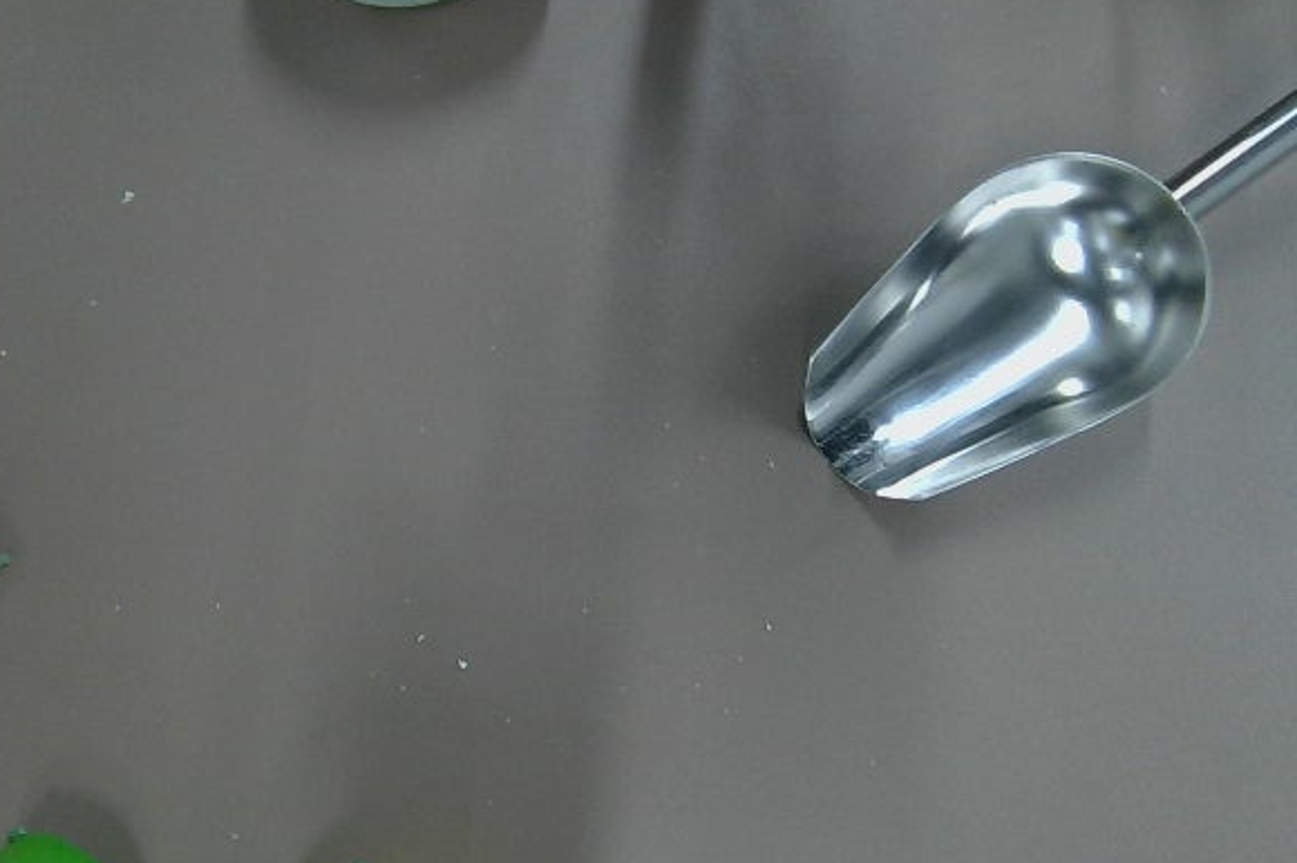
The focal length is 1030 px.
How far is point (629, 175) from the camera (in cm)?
43.1
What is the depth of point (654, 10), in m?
0.44
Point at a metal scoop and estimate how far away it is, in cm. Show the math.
Position in the image: (1040, 309)
Opposite edges: (1006, 170), (1125, 408)
Size in pixels = √((1125 - 1006)² + (408 - 170)²) = 266 px
True size ≈ 9.7 cm
Distance from the camera = focal length × true size / size in pixels = 1030 × 9.7 / 266 = 37.6 cm
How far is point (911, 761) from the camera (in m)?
0.38
